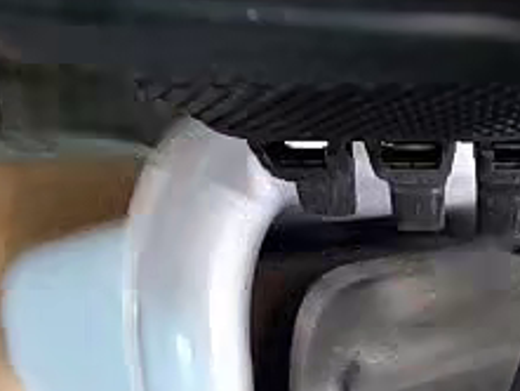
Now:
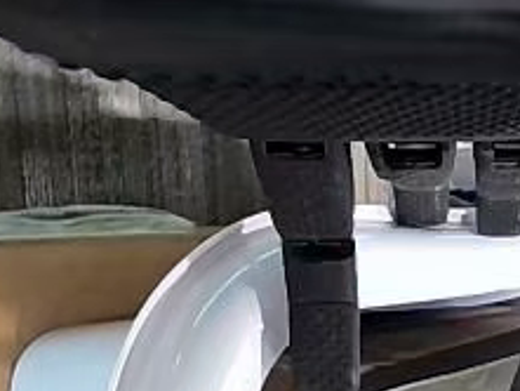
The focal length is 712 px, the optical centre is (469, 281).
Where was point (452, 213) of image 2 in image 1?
hidden
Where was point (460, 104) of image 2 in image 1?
on the gripper
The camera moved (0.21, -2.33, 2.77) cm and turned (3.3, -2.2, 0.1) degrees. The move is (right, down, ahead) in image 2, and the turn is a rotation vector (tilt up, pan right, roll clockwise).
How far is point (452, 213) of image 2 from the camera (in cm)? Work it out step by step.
In image 1: hidden, so can't triangulate
Depth by eye ≈ 22.6 cm
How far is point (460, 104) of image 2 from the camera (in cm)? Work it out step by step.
In image 1: it moves with the camera, so can't triangulate
Depth by eye ≈ 8.1 cm
